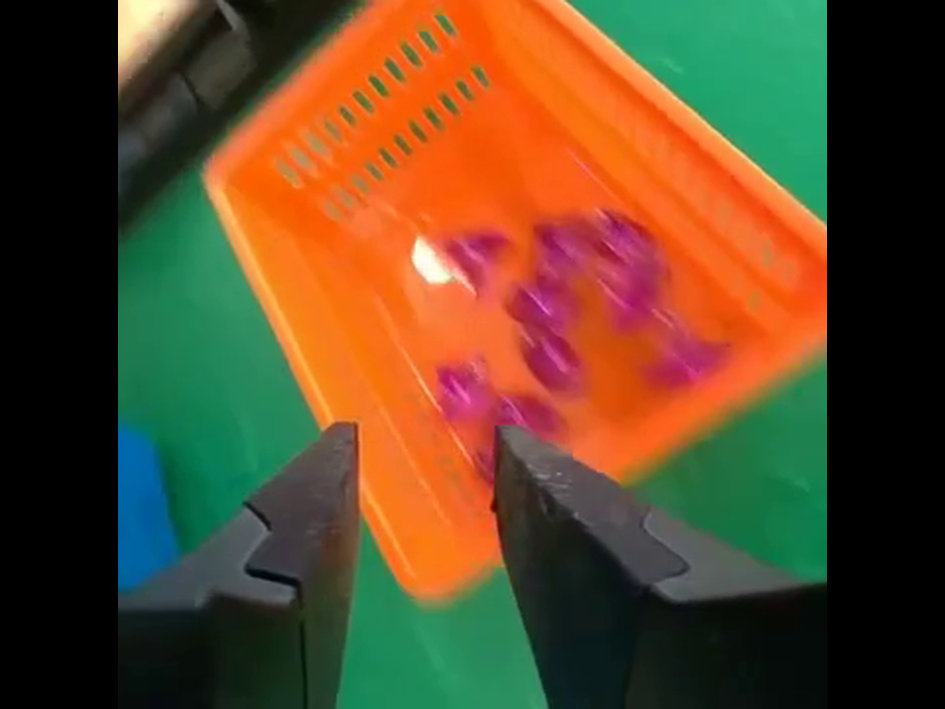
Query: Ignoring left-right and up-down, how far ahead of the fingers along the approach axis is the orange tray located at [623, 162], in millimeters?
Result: 90
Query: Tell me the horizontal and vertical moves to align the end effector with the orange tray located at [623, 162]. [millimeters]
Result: right by 57, then up by 42
